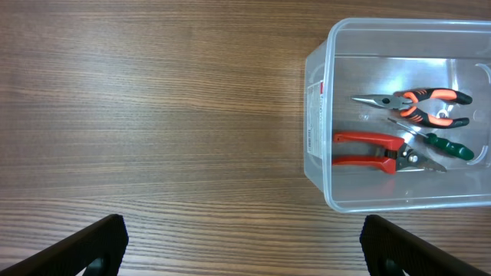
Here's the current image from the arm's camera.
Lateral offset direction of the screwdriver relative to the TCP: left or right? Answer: Right
